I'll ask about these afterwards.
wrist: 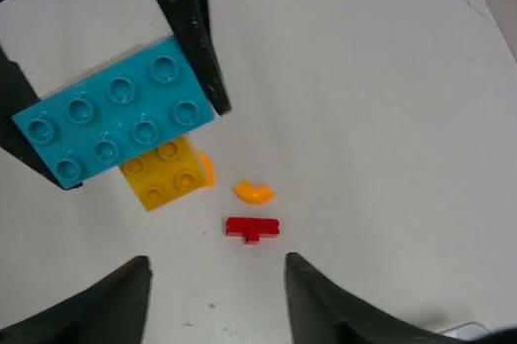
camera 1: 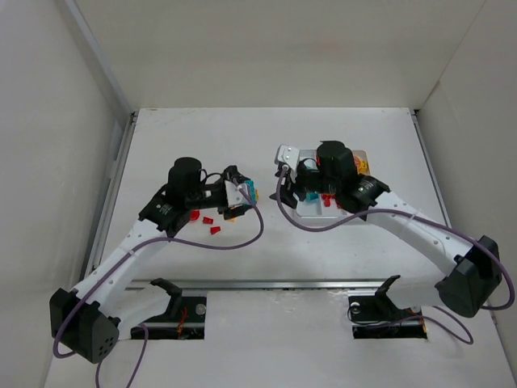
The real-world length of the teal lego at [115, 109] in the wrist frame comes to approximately 6.4 cm.
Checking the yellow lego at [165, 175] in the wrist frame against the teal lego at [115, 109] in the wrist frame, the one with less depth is the teal lego.
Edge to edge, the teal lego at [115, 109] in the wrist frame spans 3.2 cm.
